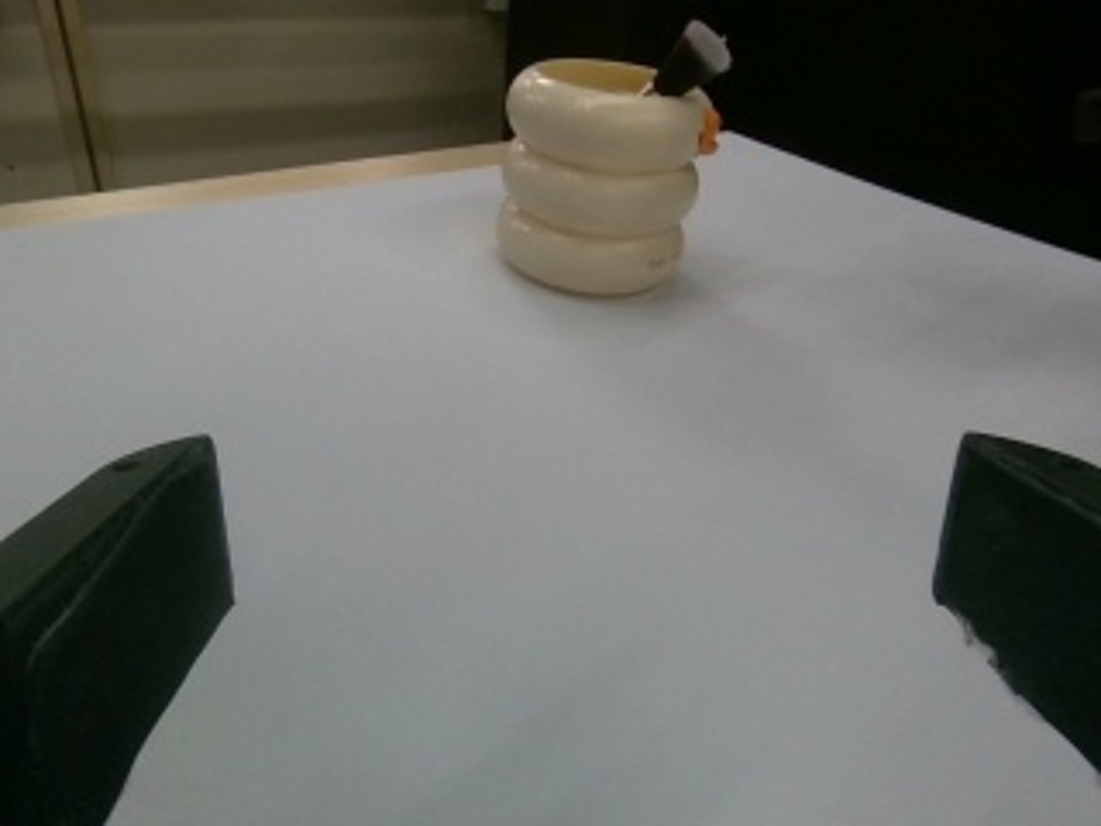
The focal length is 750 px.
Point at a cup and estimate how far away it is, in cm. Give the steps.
Pixel: (600, 177)
Endpoints: (504, 162), (697, 193)
Size in the image = √((697 - 504)² + (193 - 162)²) = 195 px
True size ≈ 9.7 cm
Depth = focal length · true size / size in the image = 750 · 9.7 / 195 = 37.3 cm
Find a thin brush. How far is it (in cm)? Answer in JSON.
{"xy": [700, 60], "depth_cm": 32.7}
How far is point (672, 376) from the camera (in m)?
0.332
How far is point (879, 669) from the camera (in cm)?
21.2
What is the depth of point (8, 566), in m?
0.063
